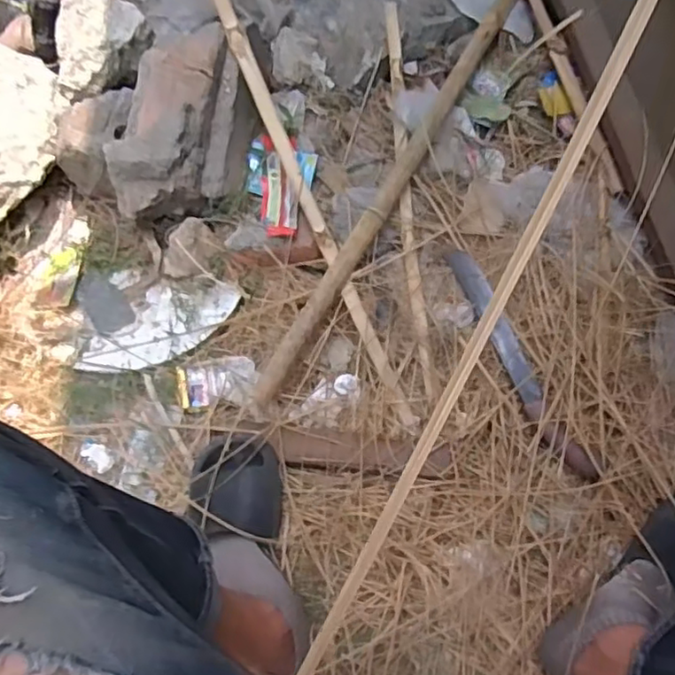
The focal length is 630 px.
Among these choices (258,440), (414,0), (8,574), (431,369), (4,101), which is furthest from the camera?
(414,0)

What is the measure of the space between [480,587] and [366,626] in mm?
153

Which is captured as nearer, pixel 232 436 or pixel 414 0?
pixel 232 436

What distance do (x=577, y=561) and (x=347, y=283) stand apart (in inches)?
19.98

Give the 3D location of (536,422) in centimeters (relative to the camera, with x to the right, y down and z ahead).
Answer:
(27.5, 11.8, 82.9)

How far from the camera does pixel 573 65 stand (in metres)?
1.10

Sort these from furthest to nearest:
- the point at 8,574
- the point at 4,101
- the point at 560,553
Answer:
the point at 4,101 → the point at 560,553 → the point at 8,574

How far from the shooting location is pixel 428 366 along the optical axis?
0.92 m

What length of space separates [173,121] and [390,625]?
0.76 meters

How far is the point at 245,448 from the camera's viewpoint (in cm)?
82.9

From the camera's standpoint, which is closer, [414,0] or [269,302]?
[269,302]

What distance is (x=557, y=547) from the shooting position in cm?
75.3

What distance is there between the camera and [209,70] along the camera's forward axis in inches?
39.36

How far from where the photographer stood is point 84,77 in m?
1.09

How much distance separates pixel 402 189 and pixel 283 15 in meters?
0.37

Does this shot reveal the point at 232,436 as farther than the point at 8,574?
Yes

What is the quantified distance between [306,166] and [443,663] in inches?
30.69

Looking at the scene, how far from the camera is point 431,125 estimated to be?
1.06m

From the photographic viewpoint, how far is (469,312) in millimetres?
945

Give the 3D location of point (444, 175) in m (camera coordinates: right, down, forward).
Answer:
(0.180, -0.256, 1.044)

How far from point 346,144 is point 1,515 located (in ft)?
2.76

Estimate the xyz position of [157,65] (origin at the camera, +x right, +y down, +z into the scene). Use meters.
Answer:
(-0.257, -0.393, 1.014)

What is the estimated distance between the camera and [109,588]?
0.42 m
